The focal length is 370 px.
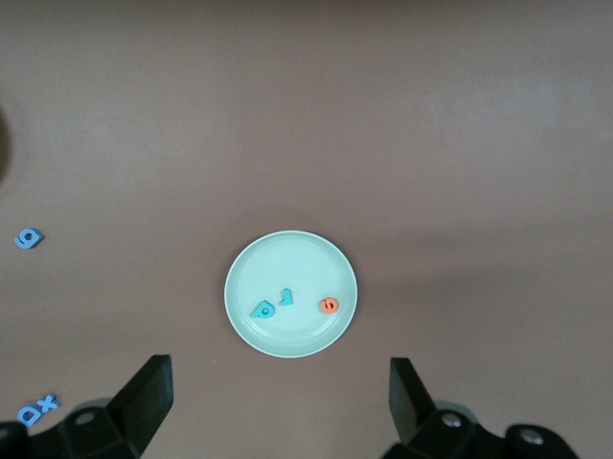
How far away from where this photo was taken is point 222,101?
52.8 centimetres

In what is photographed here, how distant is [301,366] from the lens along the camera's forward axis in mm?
598

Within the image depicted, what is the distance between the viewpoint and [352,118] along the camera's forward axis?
1.779ft

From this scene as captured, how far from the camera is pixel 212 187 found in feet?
1.791

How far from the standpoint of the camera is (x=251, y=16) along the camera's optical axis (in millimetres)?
512

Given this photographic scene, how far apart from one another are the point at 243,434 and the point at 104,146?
50.2 centimetres

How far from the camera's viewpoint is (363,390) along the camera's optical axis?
61.1cm

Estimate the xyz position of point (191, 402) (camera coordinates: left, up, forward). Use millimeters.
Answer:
(191, -278, 597)

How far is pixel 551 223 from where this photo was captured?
0.584 meters

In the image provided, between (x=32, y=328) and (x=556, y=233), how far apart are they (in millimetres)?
831

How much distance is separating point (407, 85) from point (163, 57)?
0.350 m

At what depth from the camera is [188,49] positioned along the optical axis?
51.4cm

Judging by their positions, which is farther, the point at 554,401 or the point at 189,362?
the point at 554,401

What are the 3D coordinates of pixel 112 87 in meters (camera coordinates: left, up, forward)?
(0.275, 0.202, 0.515)

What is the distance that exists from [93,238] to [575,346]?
2.609ft

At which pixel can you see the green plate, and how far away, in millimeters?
(287, 260), 566 millimeters

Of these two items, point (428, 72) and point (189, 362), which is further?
point (189, 362)

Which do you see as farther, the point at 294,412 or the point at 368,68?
the point at 294,412
